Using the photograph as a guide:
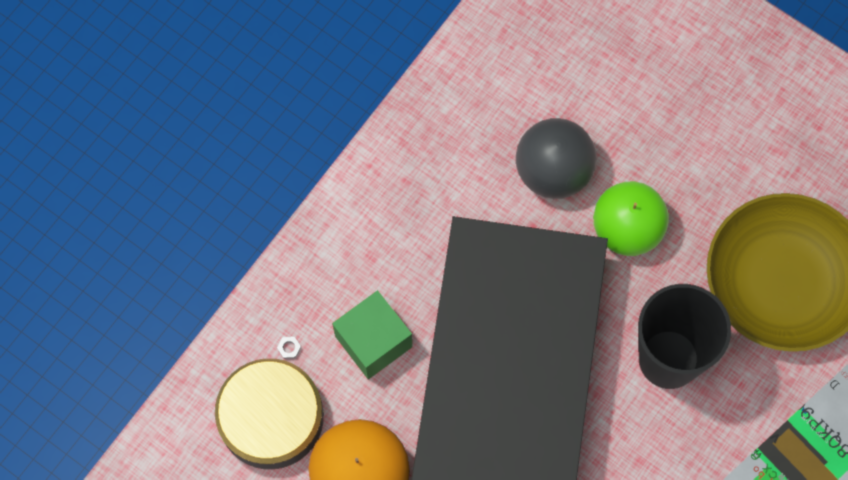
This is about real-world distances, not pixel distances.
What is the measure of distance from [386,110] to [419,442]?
302 mm

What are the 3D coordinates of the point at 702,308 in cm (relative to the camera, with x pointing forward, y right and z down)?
(146.2, 21.7, 5.3)

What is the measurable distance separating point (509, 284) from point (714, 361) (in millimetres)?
176

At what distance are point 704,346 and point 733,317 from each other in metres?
0.040

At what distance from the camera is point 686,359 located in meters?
1.522

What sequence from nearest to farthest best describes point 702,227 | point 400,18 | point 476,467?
point 476,467 < point 702,227 < point 400,18

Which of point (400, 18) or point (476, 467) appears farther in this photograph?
point (400, 18)

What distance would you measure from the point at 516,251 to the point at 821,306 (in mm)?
258

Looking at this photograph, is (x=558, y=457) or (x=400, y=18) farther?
(x=400, y=18)

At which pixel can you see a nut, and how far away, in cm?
(292, 354), 152.1 cm

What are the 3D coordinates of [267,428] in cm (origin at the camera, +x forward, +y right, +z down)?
(147.6, -12.3, 14.8)

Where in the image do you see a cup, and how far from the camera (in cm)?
(681, 334), 152.7 cm

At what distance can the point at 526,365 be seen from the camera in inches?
57.80

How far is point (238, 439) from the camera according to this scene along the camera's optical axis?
4.836 feet

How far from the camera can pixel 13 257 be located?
2.336 m

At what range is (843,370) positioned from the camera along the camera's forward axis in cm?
152.2

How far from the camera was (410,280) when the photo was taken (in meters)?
1.547

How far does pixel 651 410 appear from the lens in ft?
4.966

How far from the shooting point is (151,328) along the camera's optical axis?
2308 millimetres
